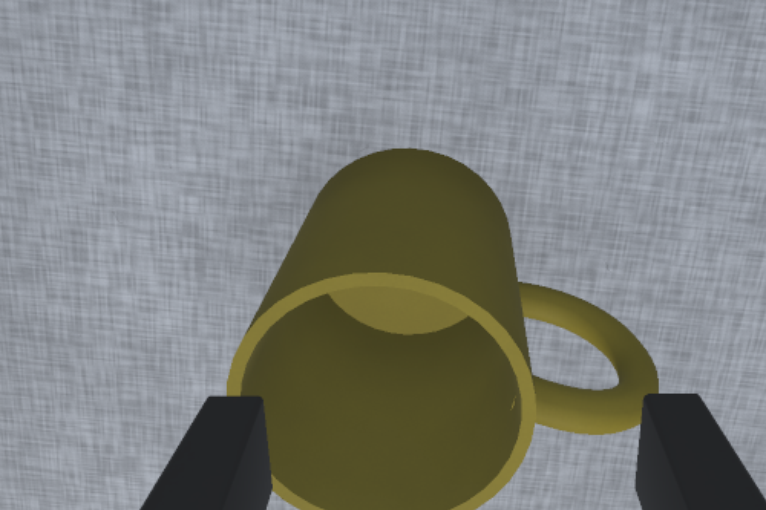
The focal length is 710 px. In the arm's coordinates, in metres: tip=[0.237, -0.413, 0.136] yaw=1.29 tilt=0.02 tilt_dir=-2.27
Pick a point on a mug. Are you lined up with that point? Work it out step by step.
Mug: pixel (409, 360)
Spot straight below the gripper: (457, 203)
Offset right in the image ~ -0.015 m
Offset up in the image ~ -0.046 m
Image right, in the arm's axes = (cos(yaw), sin(yaw)) = (cos(1.29), sin(1.29)) = (0.277, 0.961)
Image up, in the arm's axes = (-sin(yaw), cos(yaw)) = (-0.961, 0.277)
Move = offset right * image right + offset up * image up = -0.015 * (0.277, 0.961) + (-0.046) * (-0.961, 0.277) = (0.040, -0.027) m
Target = tip + move = (0.237, -0.413) + (0.040, -0.027) = (0.277, -0.440) m
Distance to move = sqrt(0.040**2 + (-0.027)**2) = 0.048 m
Lined up (within 0.02 m)? 0.048 >= 0.02, so no
